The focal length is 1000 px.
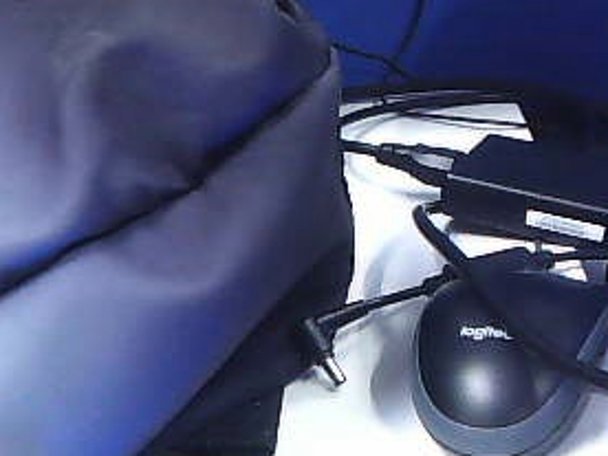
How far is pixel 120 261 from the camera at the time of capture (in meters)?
0.295

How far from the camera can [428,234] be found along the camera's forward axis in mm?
423

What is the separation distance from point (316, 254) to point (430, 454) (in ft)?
0.251

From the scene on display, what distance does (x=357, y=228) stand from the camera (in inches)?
19.98

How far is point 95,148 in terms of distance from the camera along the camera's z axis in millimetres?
300

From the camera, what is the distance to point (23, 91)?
30.8cm

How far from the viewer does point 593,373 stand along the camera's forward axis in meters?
0.313

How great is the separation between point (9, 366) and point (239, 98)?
0.108m

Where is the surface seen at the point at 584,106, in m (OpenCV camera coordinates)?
(0.187, -0.081, 0.703)

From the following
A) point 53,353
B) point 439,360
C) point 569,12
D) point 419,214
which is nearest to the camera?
point 53,353

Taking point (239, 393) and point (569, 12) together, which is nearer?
point (239, 393)

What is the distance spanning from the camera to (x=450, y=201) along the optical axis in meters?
0.483

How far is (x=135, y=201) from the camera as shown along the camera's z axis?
30.3 centimetres

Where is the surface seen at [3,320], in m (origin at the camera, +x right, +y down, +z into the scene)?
(-0.086, 0.027, 0.280)

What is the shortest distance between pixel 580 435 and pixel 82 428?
0.533 feet

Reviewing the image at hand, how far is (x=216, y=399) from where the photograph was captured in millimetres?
352

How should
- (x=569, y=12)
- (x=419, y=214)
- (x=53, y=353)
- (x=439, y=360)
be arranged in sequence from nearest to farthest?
(x=53, y=353)
(x=439, y=360)
(x=419, y=214)
(x=569, y=12)

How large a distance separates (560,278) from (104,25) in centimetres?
18.9

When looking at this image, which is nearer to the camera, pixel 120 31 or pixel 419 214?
pixel 120 31

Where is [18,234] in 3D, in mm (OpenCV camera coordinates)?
(-83, 2, 286)

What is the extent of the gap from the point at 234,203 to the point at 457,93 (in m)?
0.393

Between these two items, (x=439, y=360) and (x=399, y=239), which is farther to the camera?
(x=399, y=239)

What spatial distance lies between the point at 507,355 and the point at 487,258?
94 mm
